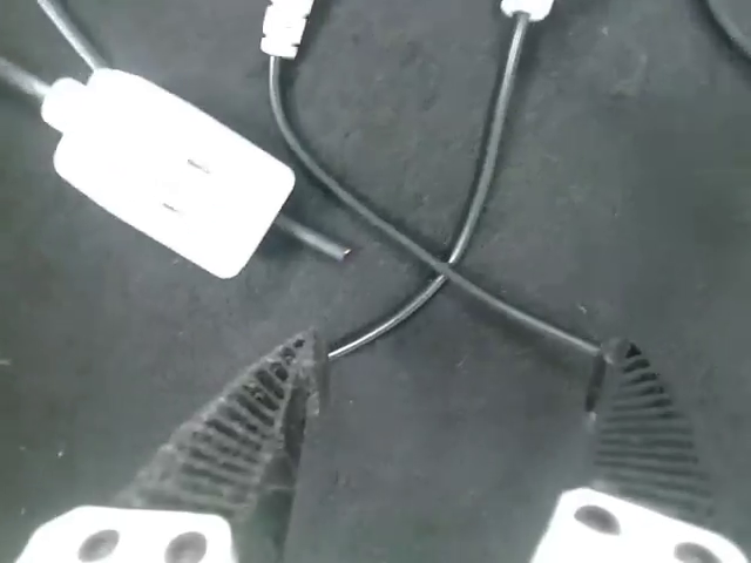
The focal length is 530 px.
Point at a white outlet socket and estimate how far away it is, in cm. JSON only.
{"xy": [166, 194], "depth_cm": 13.0}
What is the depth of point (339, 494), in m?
0.176
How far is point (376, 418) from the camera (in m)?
0.170
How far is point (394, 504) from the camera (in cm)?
17.8
